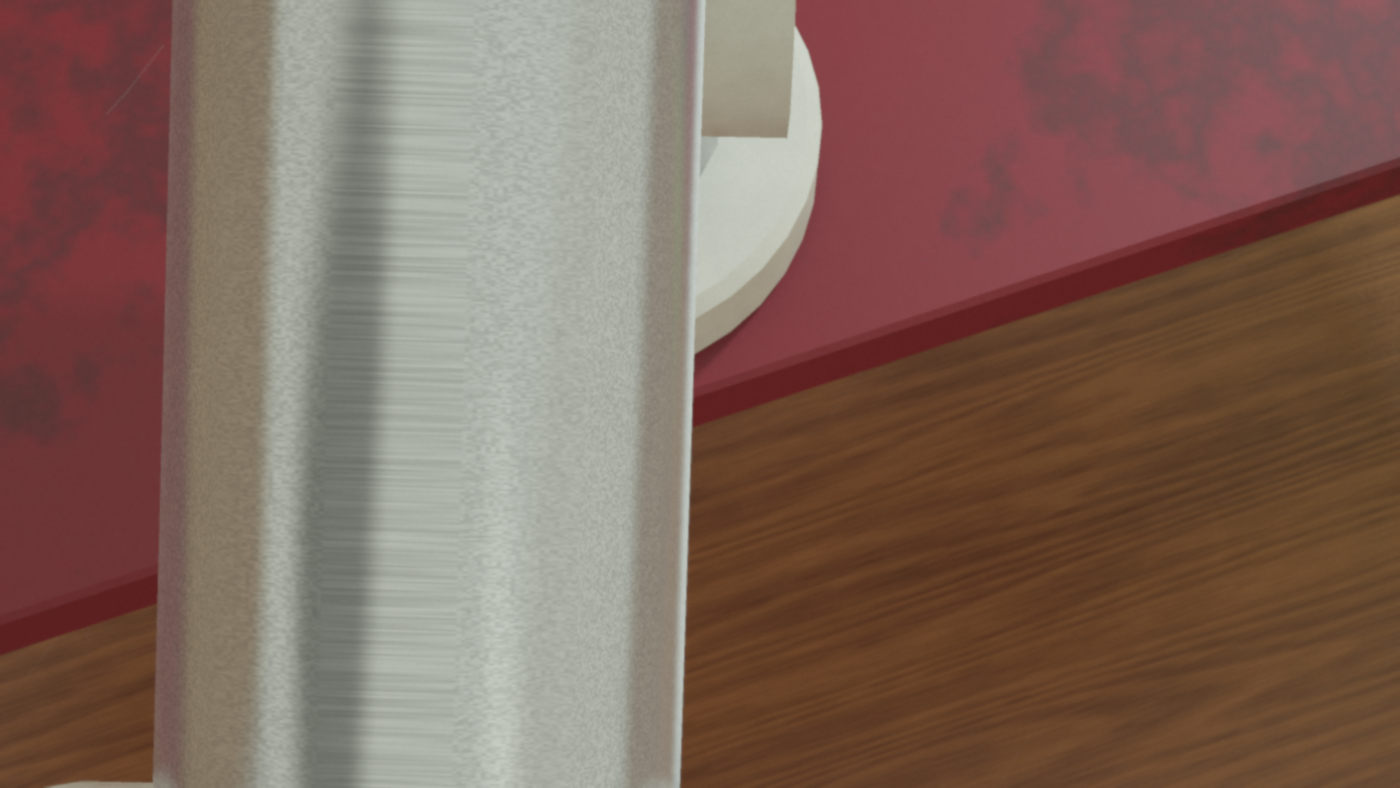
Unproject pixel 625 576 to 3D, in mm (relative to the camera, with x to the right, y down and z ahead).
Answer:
(-10, 26, 318)

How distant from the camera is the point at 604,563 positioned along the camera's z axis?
12.39 inches

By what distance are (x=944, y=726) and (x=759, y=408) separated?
24.4cm

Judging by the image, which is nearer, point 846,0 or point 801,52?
point 801,52

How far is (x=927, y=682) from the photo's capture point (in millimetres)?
1454

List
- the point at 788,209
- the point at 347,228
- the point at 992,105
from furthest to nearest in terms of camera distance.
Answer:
the point at 992,105 → the point at 788,209 → the point at 347,228

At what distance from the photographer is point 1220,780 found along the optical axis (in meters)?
1.43

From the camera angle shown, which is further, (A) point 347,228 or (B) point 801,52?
(B) point 801,52

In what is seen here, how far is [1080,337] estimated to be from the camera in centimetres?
153.2

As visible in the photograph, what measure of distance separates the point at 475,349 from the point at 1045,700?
1.19 m

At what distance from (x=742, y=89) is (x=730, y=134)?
2.8 cm

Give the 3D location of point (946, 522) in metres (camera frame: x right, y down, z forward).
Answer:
(0.162, 0.084, 1.489)

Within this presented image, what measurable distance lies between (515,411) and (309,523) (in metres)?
0.03

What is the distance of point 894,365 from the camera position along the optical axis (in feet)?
5.01

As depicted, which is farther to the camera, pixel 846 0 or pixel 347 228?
pixel 846 0

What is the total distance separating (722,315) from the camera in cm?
62.4

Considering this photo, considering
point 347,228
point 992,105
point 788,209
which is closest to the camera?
point 347,228

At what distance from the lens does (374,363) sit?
30.2 centimetres

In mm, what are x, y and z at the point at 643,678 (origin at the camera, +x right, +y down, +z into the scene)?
(-8, 40, 322)

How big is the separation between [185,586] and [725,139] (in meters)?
0.33

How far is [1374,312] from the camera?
153.7 centimetres

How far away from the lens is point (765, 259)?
2.024ft

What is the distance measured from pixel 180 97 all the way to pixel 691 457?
1.19 m
